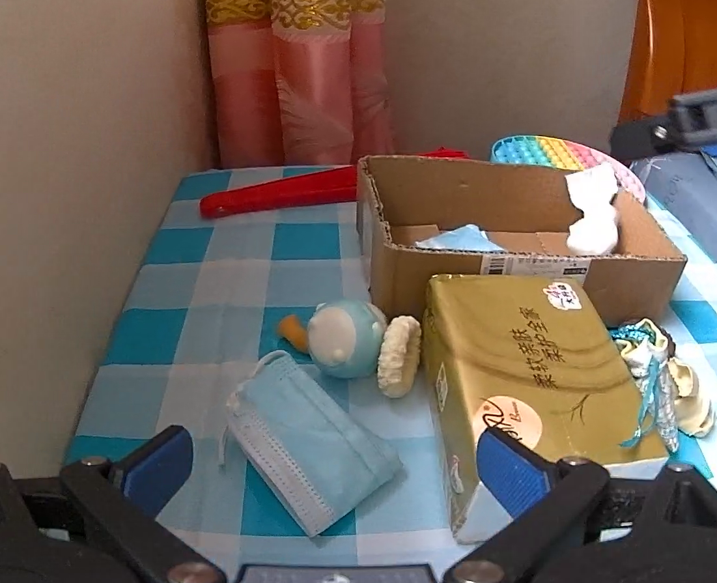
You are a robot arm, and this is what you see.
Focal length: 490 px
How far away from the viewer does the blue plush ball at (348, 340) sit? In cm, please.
Approx. 25.9 centimeters.
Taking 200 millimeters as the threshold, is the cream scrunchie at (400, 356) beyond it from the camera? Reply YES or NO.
YES.
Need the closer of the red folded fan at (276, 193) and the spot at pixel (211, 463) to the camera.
The spot at pixel (211, 463).
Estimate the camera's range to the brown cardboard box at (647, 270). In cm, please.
Approx. 29.1 centimeters.
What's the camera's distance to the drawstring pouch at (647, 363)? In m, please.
Approx. 0.216 meters.
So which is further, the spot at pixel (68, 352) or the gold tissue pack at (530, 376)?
The spot at pixel (68, 352).
